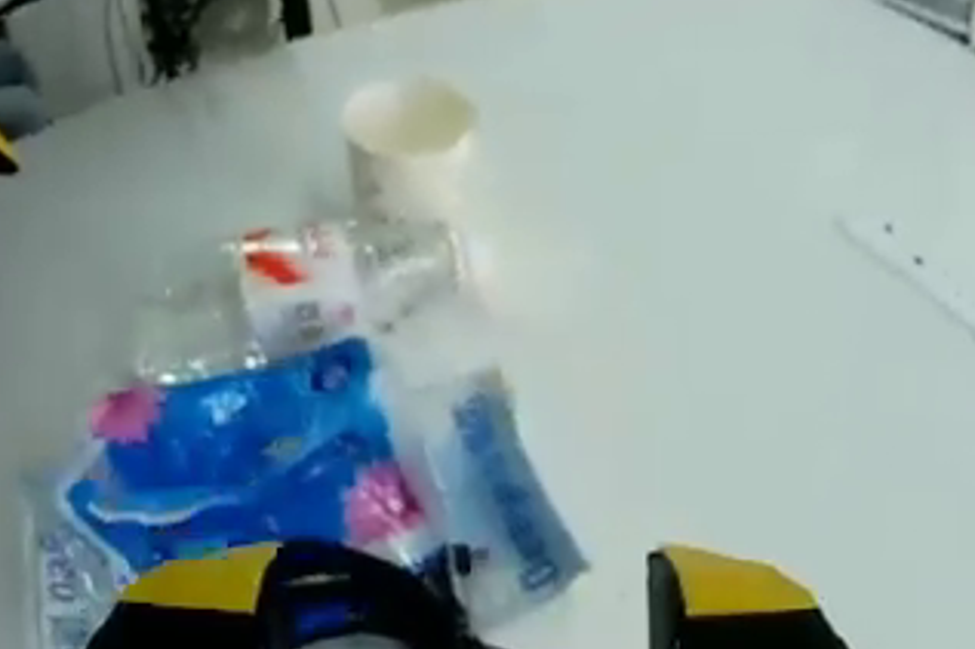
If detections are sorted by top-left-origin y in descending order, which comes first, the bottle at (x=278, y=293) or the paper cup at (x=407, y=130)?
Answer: the bottle
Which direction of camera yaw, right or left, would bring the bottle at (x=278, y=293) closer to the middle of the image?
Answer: left
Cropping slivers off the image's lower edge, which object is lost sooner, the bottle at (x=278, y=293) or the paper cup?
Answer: the bottle
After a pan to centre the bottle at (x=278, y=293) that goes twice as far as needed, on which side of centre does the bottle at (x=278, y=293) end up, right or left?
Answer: right
